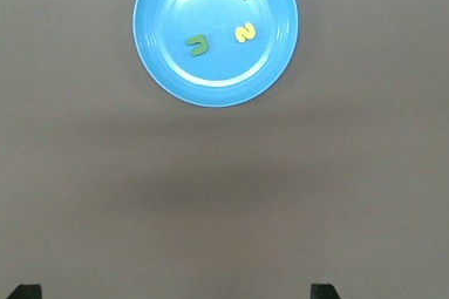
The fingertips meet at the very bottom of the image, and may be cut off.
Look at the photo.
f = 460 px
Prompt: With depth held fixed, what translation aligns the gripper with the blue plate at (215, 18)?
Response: Right by 0.020 meters, then up by 0.155 meters

